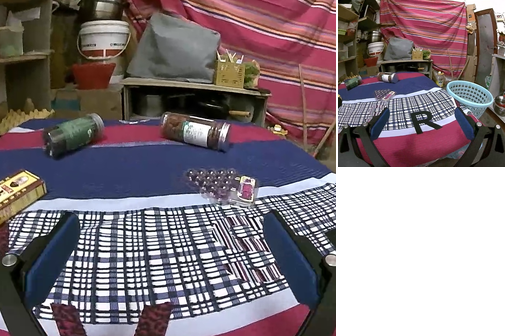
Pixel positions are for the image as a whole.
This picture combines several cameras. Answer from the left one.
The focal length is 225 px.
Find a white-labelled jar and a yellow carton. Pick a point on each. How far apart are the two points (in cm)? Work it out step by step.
White-labelled jar: pixel (196, 135), depth ≈ 44.7 cm
Yellow carton: pixel (4, 201), depth ≈ 21.7 cm
Difference across the image ≈ 27.5 cm
Depth difference = 44.7 − 21.7 = 23.0 cm
Total distance = √(difference across the image² + depth difference²) = √(27.5² + 23.0²) = 35.9 cm
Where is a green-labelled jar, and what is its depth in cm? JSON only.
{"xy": [72, 135], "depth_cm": 39.2}
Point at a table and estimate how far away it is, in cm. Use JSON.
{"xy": [134, 283], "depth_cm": 16.9}
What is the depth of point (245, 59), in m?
1.374
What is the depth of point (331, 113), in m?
1.534
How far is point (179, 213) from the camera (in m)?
0.266
